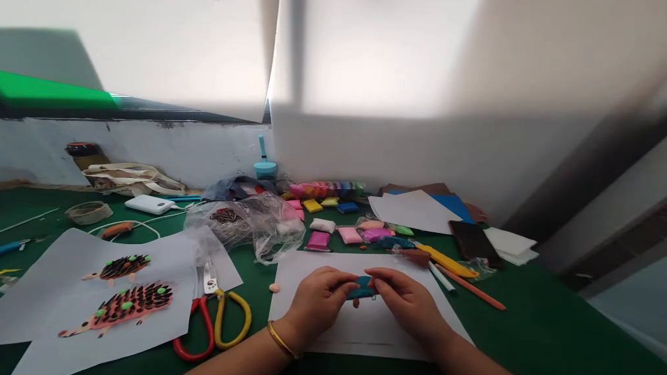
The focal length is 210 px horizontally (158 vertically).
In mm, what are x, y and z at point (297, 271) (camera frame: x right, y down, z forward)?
(-79, 238, 450)

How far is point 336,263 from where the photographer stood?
48.4 centimetres

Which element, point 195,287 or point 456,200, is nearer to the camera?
point 195,287

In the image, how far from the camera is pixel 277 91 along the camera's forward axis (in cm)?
54.9

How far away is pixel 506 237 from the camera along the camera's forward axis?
0.613m

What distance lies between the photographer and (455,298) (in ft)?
1.430

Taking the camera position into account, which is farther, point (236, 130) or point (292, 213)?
point (236, 130)

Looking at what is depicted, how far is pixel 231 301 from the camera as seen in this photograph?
1.199ft

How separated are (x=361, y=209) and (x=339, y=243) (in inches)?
7.11

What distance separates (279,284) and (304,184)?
376 millimetres

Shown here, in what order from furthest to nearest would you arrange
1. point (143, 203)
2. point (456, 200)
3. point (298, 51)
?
point (456, 200) → point (143, 203) → point (298, 51)

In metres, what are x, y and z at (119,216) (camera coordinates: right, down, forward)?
(-0.668, 0.121, 0.563)

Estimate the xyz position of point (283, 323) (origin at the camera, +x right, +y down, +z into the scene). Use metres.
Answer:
(-0.071, 0.251, 0.292)

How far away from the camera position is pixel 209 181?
29.79 inches

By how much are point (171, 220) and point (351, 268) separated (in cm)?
56.0

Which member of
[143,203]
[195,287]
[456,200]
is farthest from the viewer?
[456,200]

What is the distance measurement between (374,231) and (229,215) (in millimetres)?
403

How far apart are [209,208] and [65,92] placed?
0.657 m

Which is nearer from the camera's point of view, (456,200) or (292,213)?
(292,213)

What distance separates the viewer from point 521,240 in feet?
1.960

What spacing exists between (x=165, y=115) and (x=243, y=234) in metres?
0.553

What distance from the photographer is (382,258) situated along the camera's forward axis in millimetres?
511

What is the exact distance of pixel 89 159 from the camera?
23.99 inches
